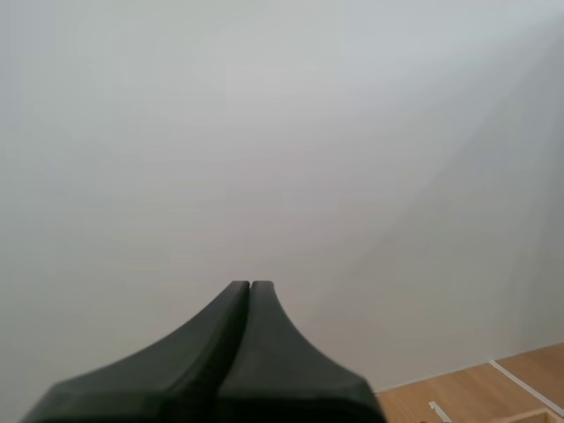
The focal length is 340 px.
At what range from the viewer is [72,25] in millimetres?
469

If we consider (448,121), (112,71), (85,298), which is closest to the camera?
(112,71)

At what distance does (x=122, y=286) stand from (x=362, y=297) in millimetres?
403

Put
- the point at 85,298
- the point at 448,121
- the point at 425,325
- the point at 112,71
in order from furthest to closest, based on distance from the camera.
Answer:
1. the point at 425,325
2. the point at 448,121
3. the point at 85,298
4. the point at 112,71

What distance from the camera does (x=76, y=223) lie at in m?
0.509

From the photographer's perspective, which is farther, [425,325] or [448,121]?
[425,325]

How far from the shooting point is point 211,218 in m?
0.543

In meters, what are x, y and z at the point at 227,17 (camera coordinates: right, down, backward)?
(-0.089, -0.284, -0.502)

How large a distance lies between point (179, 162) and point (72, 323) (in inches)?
12.05

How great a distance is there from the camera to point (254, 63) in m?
0.517

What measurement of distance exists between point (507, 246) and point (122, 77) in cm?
72.2

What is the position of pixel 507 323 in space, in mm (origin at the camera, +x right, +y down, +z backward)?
(430, 225, -665)

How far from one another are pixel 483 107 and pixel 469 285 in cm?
32.7

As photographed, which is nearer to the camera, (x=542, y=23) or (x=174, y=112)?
(x=174, y=112)

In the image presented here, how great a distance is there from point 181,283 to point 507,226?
0.596 metres

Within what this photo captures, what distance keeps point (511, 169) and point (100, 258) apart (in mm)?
721

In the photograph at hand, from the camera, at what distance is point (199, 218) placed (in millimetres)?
539

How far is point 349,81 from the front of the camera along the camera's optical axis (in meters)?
0.545

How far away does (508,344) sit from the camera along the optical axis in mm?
670

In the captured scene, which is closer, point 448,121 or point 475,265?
point 448,121

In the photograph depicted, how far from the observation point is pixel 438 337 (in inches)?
25.38

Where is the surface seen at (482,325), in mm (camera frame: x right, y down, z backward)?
(377, 226, -657)

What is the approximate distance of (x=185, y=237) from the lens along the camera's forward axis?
1.772ft
